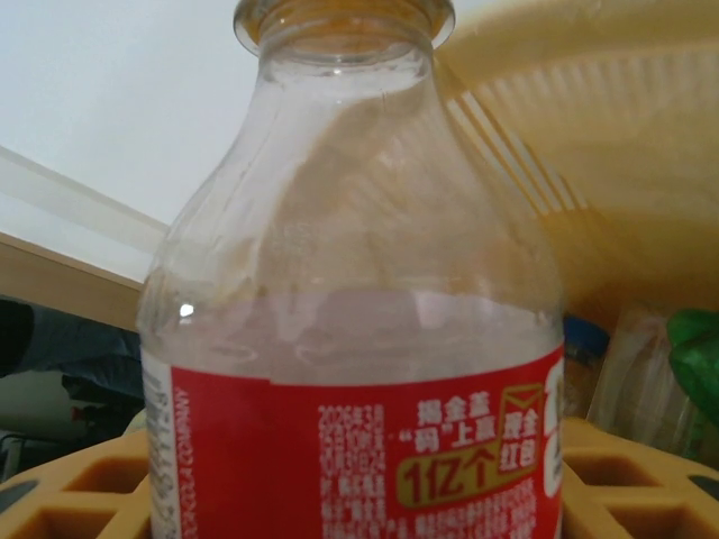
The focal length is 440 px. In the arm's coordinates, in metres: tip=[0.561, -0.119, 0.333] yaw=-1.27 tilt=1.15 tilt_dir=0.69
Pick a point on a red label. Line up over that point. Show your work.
Red label: at (360, 449)
Going straight down, the gripper lands at: (358, 426)
Offset right in the image ≈ 0.027 m
Offset up in the image ≈ -0.011 m
Image right, in the arm's axes = (cos(yaw), sin(yaw)) = (cos(-1.27), sin(-1.27)) = (0.296, -0.955)
Image up, in the arm's axes = (-sin(yaw), cos(yaw)) = (0.955, 0.296)
Move = offset right * image right + offset up * image up = 0.027 * (0.296, -0.955) + (-0.011) * (0.955, 0.296) = (-0.003, -0.029) m
Target = tip + move = (0.561, -0.119) + (-0.003, -0.029) = (0.558, -0.148) m
Distance to move = sqrt((-0.003)^2 + (-0.029)^2) = 0.029 m
Lined up before the move (within 0.02 m)? 0.029 >= 0.02, so no
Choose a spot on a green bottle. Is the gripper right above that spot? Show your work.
Green bottle: at (699, 359)
Going straight down, the gripper lands at: (358, 426)
Offset right in the image ≈ 0.061 m
Offset up in the image ≈ 0.040 m
Image right, in the arm's axes = (cos(yaw), sin(yaw)) = (cos(-1.27), sin(-1.27)) = (0.296, -0.955)
Image up, in the arm's axes = (-sin(yaw), cos(yaw)) = (0.955, 0.296)
Move = offset right * image right + offset up * image up = 0.061 * (0.296, -0.955) + 0.040 * (0.955, 0.296) = (0.056, -0.046) m
Target = tip + move = (0.561, -0.119) + (0.056, -0.046) = (0.617, -0.165) m
Distance to move = sqrt(0.056^2 + (-0.046)^2) = 0.072 m
Lined up (within 0.02 m)? 0.072 >= 0.02, so no
